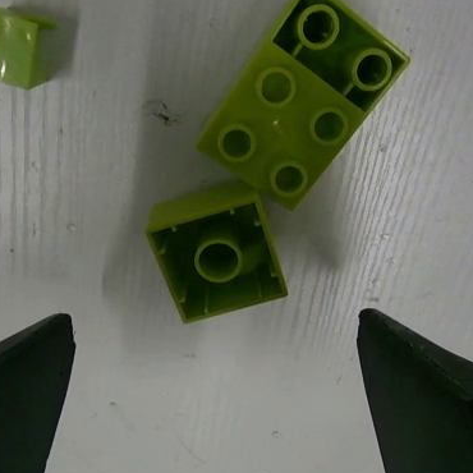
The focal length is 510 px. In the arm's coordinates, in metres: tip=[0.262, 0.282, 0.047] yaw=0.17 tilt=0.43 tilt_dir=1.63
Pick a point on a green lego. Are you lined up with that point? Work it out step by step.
Green lego: at (325, 68)
Going straight down, the gripper lands at: (213, 290)
Offset right in the image ~ 0.029 m
Offset up in the image ~ 0.070 m
Image right, in the arm's axes = (cos(yaw), sin(yaw)) = (cos(0.17), sin(0.17)) = (0.986, 0.169)
Image up, in the arm's axes = (-sin(yaw), cos(yaw)) = (-0.169, 0.986)
Move = offset right * image right + offset up * image up = 0.029 * (0.986, 0.169) + 0.070 * (-0.169, 0.986) = (0.017, 0.074) m
New position = tip + move = (0.262, 0.282) + (0.017, 0.074) = (0.279, 0.356) m
Length of the move = sqrt(0.017**2 + 0.074**2) = 0.076 m
Lined up (within 0.02 m)? 0.076 >= 0.02, so no
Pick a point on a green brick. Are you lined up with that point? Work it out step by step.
Green brick: at (7, 46)
Going straight down, the gripper lands at: (213, 290)
Offset right in the image ~ -0.047 m
Offset up in the image ~ 0.077 m
Image right, in the arm's axes = (cos(yaw), sin(yaw)) = (cos(0.17), sin(0.17)) = (0.986, 0.169)
Image up, in the arm's axes = (-sin(yaw), cos(yaw)) = (-0.169, 0.986)
Move = offset right * image right + offset up * image up = -0.047 * (0.986, 0.169) + 0.077 * (-0.169, 0.986) = (-0.059, 0.068) m
New position = tip + move = (0.262, 0.282) + (-0.059, 0.068) = (0.203, 0.350) m
Length of the move = sqrt((-0.059)**2 + 0.068**2) = 0.090 m
Lined up (within 0.02 m)? 0.090 >= 0.02, so no
